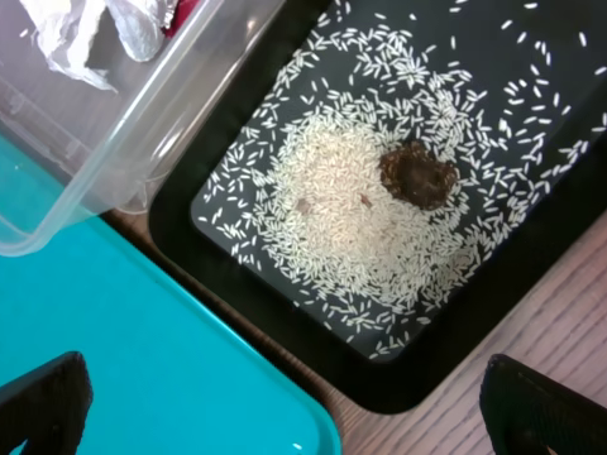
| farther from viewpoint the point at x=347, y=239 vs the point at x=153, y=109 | the point at x=347, y=239 |
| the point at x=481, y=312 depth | 9.7 in |
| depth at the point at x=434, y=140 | 9.5 in |
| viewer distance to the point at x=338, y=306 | 10.4 in |
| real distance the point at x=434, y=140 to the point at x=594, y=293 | 5.2 in |
